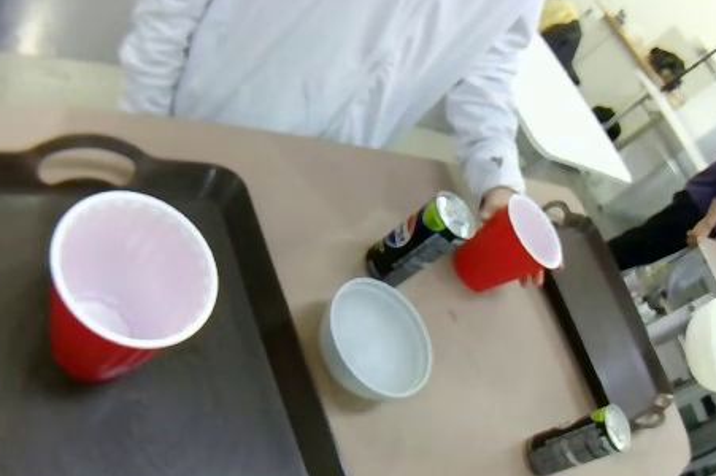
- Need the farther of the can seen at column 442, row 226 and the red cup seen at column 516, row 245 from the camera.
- The red cup is the farther one.
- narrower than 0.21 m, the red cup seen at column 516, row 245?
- Yes.
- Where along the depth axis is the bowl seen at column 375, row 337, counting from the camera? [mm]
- 548 mm or so.
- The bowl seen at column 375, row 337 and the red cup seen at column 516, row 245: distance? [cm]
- Looks like 21.4 cm.
